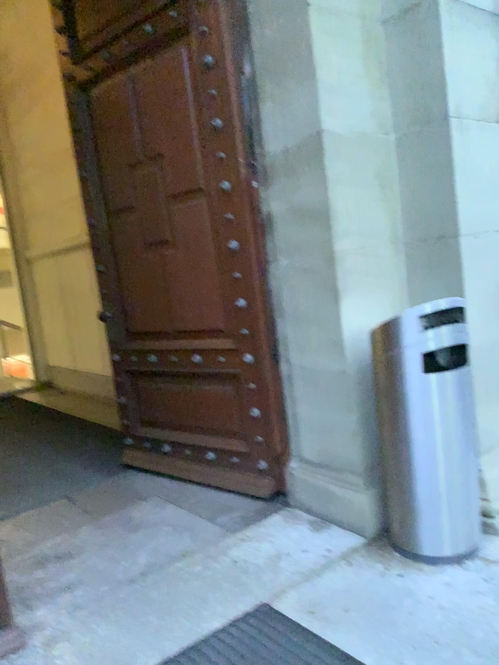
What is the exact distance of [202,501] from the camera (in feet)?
10.2

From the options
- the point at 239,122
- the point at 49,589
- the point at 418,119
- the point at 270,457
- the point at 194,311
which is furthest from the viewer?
the point at 194,311

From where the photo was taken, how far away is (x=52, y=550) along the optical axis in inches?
106

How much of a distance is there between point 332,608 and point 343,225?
59.4 inches

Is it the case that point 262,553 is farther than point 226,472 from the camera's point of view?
No

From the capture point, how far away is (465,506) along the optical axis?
2197 millimetres

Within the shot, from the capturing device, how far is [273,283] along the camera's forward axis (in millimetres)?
2801

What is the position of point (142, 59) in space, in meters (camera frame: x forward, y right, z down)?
(3.15, -0.60, -1.51)

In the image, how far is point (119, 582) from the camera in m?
2.32

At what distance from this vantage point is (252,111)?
271cm

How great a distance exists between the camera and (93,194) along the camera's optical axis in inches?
144

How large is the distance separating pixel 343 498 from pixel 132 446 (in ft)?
5.72

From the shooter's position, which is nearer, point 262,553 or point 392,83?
point 262,553

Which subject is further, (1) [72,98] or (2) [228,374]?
(1) [72,98]

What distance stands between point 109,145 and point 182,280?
40.3 inches

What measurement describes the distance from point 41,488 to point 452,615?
2.68 m

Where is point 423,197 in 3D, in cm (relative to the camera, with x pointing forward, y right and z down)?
(254, 80, -59)

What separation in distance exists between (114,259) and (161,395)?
946 mm

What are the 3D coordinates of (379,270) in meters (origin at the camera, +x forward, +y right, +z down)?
(2.55, 0.60, -0.25)

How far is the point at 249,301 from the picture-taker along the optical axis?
2.91m

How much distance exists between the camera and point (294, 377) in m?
2.79

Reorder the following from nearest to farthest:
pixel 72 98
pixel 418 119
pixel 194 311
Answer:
pixel 418 119 < pixel 194 311 < pixel 72 98

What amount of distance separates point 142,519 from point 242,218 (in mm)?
1672
